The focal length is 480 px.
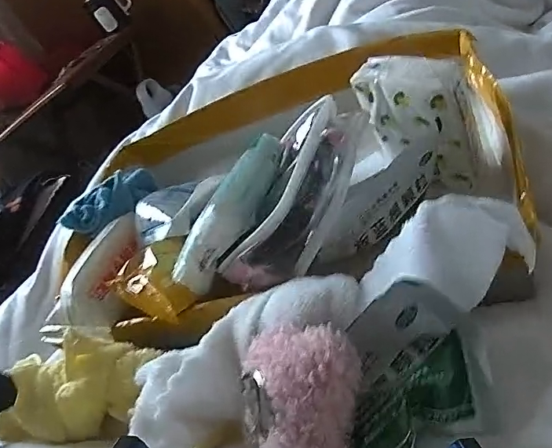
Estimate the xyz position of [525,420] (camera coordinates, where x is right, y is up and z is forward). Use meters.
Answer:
(0.080, -0.060, 0.130)

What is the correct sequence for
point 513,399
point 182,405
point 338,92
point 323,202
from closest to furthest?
1. point 513,399
2. point 182,405
3. point 323,202
4. point 338,92

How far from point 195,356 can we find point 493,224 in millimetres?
121

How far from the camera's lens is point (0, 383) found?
0.190 metres

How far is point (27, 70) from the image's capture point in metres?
1.885

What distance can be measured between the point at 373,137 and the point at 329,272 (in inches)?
2.62

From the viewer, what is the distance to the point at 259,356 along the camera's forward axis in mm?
153

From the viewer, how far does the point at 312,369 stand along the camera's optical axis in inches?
5.26

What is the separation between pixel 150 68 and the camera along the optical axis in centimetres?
238.3

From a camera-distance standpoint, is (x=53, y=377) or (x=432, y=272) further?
(x=53, y=377)

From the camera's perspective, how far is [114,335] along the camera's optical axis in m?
0.247

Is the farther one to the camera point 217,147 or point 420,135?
point 217,147

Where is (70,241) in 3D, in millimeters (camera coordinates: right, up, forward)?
(-151, -8, 333)

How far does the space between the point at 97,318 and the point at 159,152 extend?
0.606ft

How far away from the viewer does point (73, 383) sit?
217 mm

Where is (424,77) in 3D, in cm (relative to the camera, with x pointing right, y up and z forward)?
(6.8, 7.1, 21.3)

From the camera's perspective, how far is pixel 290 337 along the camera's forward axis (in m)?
0.149

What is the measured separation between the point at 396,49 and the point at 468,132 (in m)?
0.113

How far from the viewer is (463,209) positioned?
151mm

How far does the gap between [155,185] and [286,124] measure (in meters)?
0.111

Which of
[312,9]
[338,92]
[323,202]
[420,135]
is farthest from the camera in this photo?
[312,9]

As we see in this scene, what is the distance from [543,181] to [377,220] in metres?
0.101
